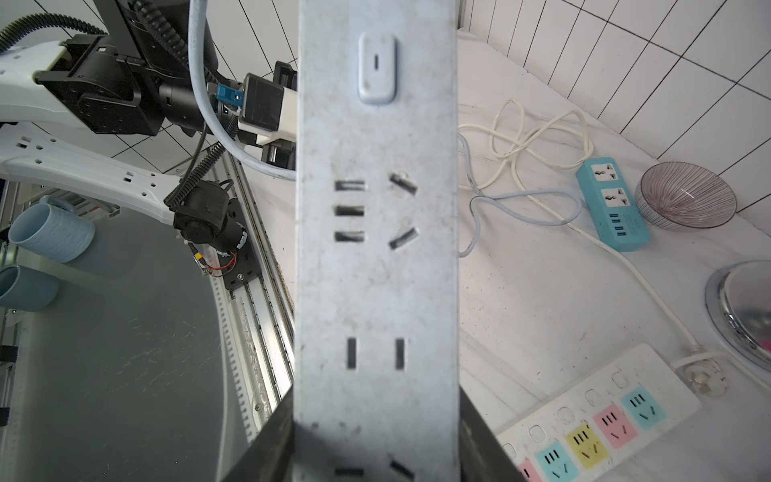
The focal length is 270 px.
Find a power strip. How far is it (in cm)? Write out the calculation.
Location: (376, 258)
Endpoints: (296, 241), (457, 241)
Apparent span = 457 - 296 = 161 px
Real span ≈ 4.3 cm
Depth = focal length * real span / apparent span = 270 * 4.3 / 161 = 7.2 cm
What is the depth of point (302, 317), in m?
0.072
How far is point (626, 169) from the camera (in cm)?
50.0
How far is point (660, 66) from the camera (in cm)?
43.9
